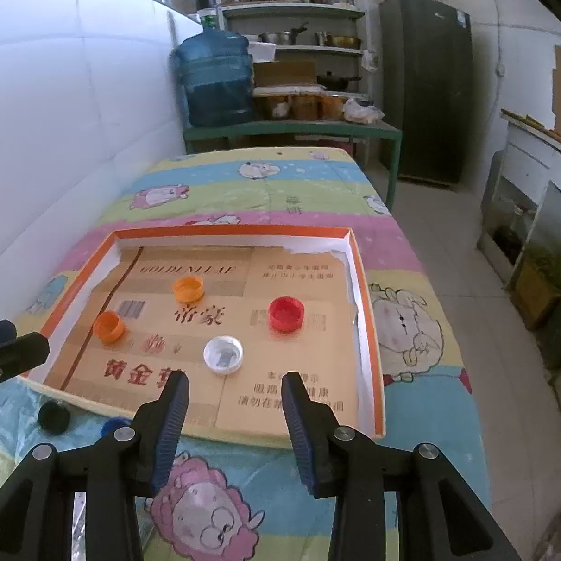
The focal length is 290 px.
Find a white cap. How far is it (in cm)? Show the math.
Location: (223, 354)
Opposite edges: (203, 355), (242, 355)
Size in pixels = 242 − 203 = 39 px
True size ≈ 3.2 cm
Depth = focal length × true size / size in pixels = 290 × 3.2 / 39 = 23.8 cm
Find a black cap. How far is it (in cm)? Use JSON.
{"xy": [53, 416], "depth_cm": 19.6}
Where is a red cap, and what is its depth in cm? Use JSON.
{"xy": [286, 314], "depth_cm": 24.8}
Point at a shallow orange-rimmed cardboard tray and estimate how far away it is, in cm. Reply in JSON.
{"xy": [368, 312], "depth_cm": 21.3}
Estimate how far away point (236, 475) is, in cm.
16.5
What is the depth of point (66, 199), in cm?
40.2
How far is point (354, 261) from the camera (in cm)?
27.1
